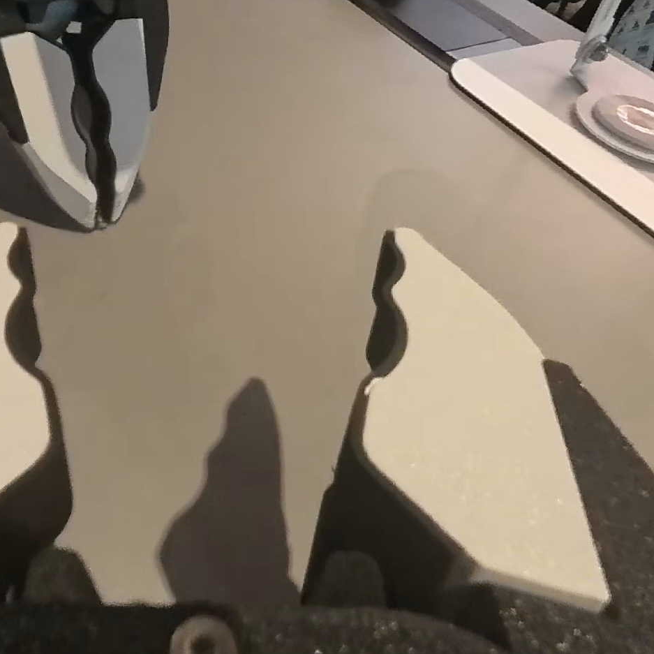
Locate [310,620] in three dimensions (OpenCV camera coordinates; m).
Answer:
(-0.003, 0.026, 0.056)

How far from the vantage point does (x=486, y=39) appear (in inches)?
18.80

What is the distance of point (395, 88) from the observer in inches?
15.73

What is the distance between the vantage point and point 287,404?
23.2cm

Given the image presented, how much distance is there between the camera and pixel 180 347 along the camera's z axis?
232mm

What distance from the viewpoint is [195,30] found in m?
0.385

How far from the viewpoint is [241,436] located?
218 mm

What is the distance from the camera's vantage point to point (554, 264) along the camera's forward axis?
32.6cm

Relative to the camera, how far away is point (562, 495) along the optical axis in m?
0.078

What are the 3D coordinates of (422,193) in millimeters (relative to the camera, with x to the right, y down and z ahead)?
(50, -80, 335)

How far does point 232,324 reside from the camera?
0.246 meters
